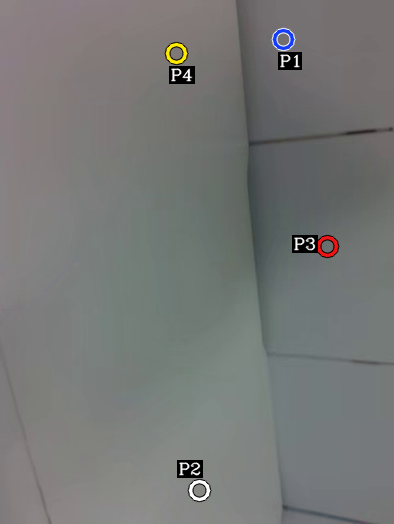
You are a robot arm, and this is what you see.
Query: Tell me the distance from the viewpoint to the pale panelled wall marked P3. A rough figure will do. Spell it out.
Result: Eighty-four centimetres
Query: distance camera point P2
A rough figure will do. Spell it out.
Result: Sixty-six centimetres
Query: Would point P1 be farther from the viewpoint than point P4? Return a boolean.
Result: True
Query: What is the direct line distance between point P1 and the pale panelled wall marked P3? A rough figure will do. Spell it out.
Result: Thirty-three centimetres
